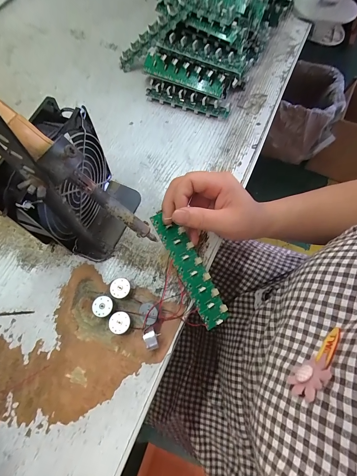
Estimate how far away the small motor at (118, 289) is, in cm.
28.7
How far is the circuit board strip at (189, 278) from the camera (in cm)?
27.4
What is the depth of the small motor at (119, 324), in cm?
27.4
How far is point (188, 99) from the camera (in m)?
0.388
